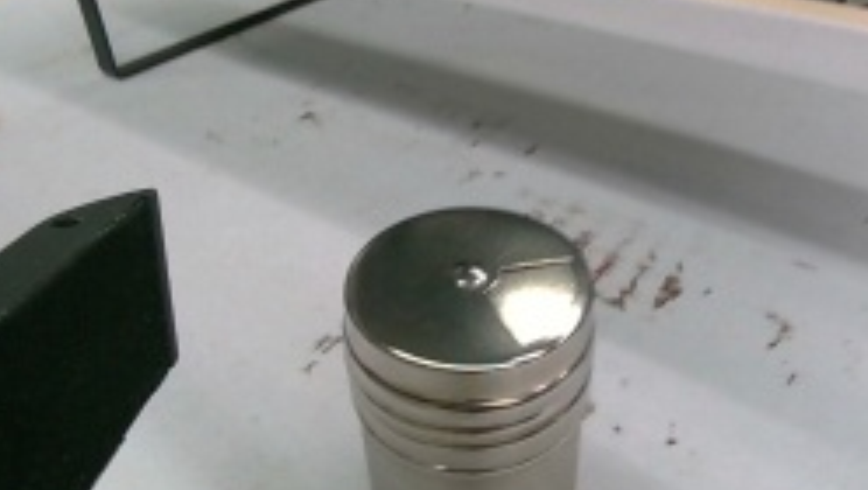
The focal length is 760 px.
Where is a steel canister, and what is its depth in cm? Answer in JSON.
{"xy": [470, 390], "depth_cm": 11.0}
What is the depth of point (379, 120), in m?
0.336
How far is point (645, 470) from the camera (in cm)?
18.2
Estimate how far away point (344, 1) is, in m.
0.468
